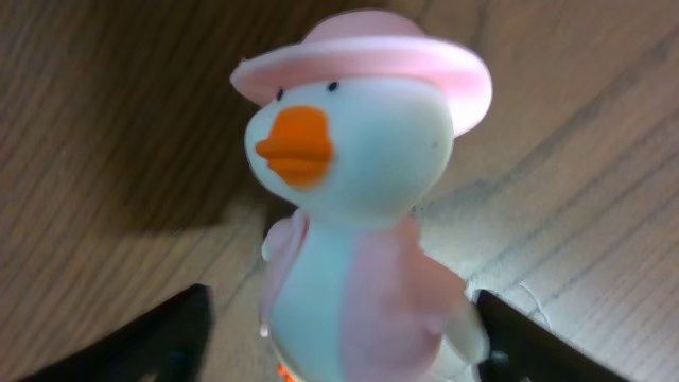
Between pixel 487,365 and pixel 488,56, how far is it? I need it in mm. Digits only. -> 95
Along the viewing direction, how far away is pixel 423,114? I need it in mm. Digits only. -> 74
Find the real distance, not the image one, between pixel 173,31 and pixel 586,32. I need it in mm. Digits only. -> 137
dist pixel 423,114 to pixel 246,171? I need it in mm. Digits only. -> 70
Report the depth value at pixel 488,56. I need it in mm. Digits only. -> 116
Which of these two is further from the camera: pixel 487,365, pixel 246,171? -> pixel 246,171
